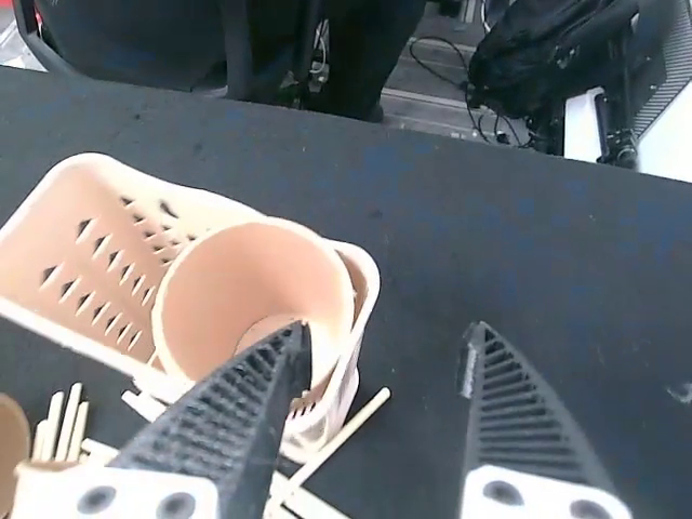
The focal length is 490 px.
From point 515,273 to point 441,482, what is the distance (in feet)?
0.479

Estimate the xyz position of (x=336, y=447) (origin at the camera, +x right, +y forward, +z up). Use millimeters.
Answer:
(-2, 304, -120)

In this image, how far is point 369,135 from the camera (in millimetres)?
387

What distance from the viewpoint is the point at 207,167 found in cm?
37.8

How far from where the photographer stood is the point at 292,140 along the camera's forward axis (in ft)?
1.267

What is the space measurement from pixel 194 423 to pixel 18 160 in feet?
1.253

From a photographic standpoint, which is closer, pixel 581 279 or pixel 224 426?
pixel 224 426

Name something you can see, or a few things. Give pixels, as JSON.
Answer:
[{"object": "basket", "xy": [87, 238]}, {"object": "paper cup", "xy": [253, 298]}]

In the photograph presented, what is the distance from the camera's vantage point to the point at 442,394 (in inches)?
12.43

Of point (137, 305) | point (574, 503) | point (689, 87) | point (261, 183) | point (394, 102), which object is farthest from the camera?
point (394, 102)

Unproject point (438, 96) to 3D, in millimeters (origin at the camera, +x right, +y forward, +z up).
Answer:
(248, 1237, 392)

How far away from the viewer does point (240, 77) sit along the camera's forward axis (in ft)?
2.386

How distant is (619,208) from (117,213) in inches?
13.14

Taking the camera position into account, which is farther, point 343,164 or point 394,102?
point 394,102

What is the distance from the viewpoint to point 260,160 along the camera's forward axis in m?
0.380

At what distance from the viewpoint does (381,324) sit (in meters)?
0.332

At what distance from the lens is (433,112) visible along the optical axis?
1219 mm

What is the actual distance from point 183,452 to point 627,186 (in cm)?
37.6
